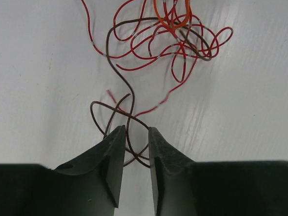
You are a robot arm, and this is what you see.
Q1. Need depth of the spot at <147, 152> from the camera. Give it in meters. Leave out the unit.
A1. 0.177

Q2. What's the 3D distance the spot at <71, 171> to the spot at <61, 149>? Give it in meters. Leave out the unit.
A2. 0.126

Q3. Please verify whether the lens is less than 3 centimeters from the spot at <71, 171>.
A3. No

